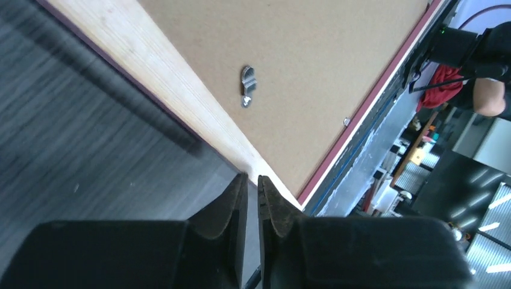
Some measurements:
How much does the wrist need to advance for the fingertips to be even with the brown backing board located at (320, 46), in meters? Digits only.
0.086

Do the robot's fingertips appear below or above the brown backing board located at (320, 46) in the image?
Below

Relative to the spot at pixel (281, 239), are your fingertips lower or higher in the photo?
Higher

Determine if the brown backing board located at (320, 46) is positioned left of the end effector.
No

